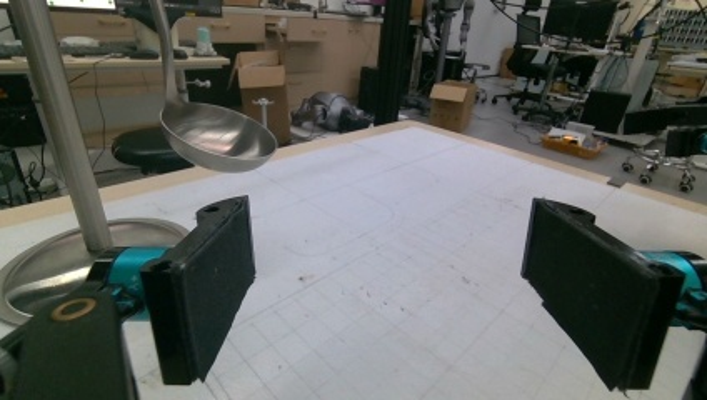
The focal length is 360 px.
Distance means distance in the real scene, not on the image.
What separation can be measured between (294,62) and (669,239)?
2.927 metres

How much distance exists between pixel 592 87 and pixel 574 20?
65.6 centimetres

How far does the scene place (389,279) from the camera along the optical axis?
32.4 cm

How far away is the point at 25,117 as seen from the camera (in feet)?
6.955

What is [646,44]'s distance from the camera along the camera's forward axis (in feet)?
10.073

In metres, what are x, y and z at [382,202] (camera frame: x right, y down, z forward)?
(0.036, 0.003, 0.457)

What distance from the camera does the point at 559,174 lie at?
588mm

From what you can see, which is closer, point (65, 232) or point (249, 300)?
point (249, 300)

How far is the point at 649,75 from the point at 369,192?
3.809m

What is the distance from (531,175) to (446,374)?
429 mm

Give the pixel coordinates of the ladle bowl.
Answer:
(219,139)

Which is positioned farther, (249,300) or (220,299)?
(249,300)

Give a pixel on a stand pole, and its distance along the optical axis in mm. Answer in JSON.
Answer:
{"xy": [57, 142], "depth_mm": 256}

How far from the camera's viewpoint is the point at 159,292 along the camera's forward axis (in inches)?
2.45

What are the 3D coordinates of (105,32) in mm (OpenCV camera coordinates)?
(-1287, -872, 1864)

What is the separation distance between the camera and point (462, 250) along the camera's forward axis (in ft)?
1.214

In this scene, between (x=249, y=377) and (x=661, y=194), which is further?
(x=661, y=194)

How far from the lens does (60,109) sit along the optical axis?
24.6cm

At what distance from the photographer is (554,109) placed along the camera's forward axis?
12.203ft
